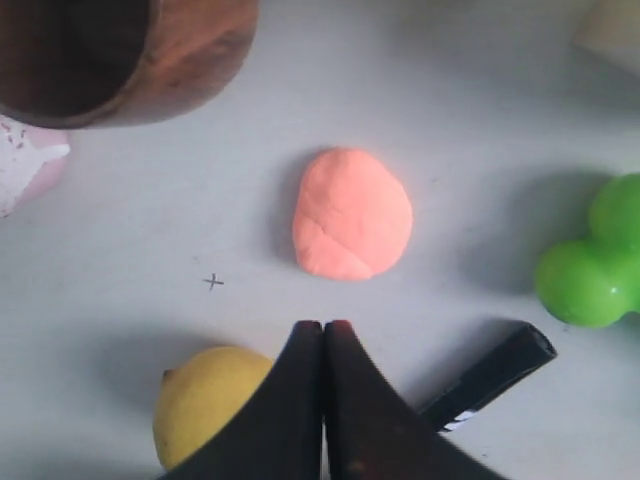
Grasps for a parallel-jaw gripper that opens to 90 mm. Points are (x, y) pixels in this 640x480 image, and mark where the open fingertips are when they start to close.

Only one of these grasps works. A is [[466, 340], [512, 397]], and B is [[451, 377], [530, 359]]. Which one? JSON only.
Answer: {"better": "A", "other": "too_narrow"}

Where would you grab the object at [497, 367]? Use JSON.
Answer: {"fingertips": [[449, 346], [511, 402]]}

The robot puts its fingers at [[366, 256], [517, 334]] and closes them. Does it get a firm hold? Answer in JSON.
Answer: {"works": false, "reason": "finger_hits_object"}

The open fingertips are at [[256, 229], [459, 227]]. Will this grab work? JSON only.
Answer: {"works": true}

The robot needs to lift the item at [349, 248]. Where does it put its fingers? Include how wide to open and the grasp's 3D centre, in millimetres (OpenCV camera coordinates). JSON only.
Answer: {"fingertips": [[273, 182], [433, 245]], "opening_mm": 71, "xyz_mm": [14, -3, 203]}

